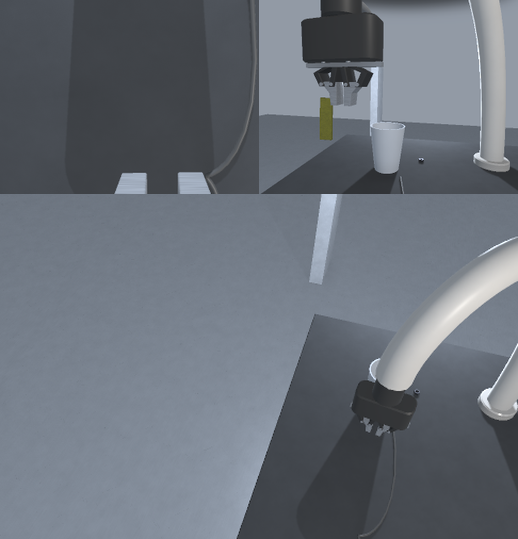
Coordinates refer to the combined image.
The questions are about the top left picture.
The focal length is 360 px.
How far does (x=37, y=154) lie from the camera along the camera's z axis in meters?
0.351

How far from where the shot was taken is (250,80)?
0.308 metres

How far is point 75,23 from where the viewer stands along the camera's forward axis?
30.4cm

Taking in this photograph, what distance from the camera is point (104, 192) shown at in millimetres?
361

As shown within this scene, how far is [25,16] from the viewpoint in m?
0.305

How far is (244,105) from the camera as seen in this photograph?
320 millimetres

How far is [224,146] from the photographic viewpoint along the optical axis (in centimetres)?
33.5

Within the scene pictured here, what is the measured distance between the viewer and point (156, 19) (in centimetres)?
29.7

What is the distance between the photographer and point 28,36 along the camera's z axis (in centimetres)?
31.1
